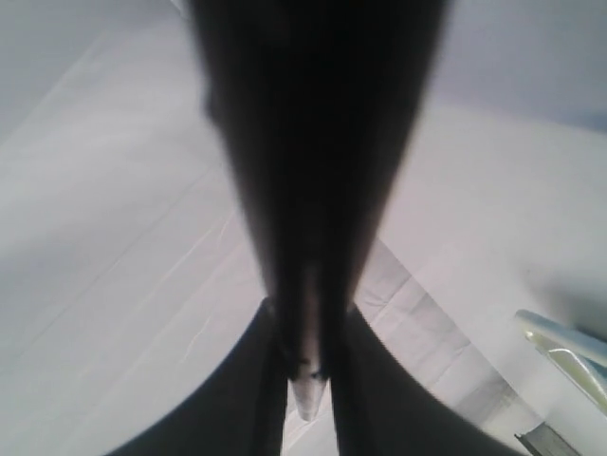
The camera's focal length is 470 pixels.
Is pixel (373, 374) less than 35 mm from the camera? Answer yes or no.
No.
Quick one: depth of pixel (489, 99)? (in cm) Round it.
Roughly 10 cm.
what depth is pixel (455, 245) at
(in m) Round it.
Roughly 0.24 m.
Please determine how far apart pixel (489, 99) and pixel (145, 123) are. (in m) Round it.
Roughly 0.42 m.
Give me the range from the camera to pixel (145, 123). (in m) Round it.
Roughly 0.46 m.
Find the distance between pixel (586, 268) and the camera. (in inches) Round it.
Roughly 5 in.
